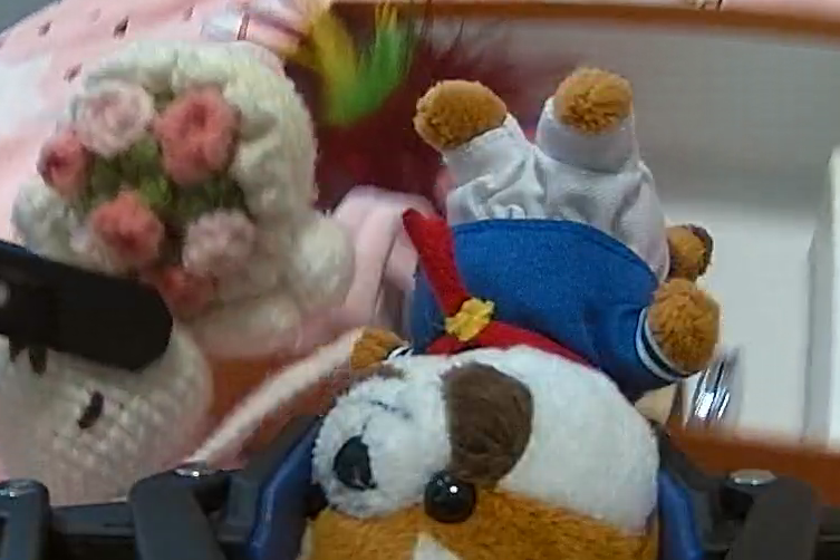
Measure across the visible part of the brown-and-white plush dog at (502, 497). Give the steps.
True size ~ 4.3 cm
Opposite edges: (324, 507), (655, 490)
Apparent size = sqrt((655 - 324)**2 + (507 - 490)**2) = 331 px
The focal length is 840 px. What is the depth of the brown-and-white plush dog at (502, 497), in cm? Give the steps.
Distance = focal length * true size / apparent size = 840 * 4.3 / 331 = 10.9 cm
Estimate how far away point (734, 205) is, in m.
0.42
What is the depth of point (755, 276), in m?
0.39
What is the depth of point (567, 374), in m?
0.11
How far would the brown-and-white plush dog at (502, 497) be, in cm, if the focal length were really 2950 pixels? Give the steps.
Distance = focal length * true size / apparent size = 2950 * 4.3 / 331 = 38.3 cm
